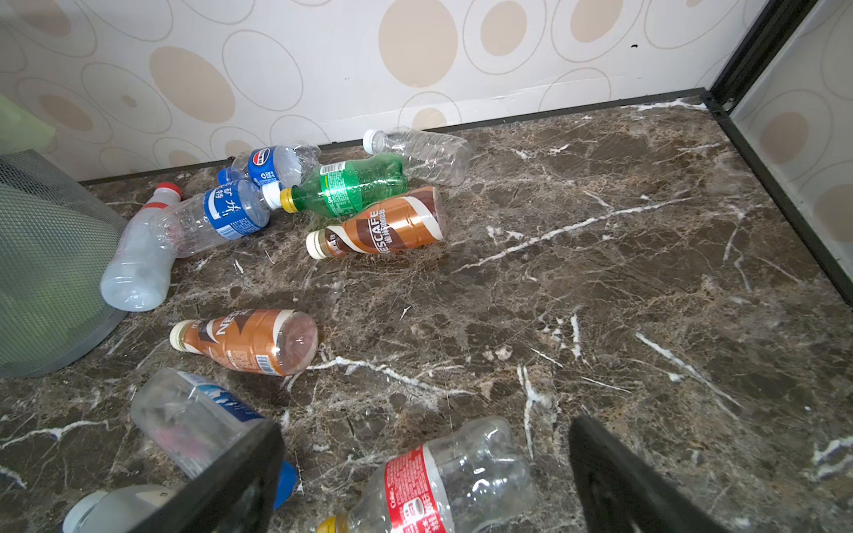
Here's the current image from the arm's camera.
**To set a block down between the green bottle near column 342, row 187 and the red-capped white bottle near column 137, row 274 in the image, which side of the green bottle near column 342, row 187 should it go on, left or right?**
left

**From the camera's view, which of the two is not the rightmost: the red-capped white bottle near column 137, row 274 or the green bottle near column 342, row 187?**
the red-capped white bottle

**Someone facing the camera is told to glance toward the yellow cap near column 288, row 206. With 12 o'clock straight ahead, should they glance nearer 3 o'clock or 9 o'clock?**
3 o'clock

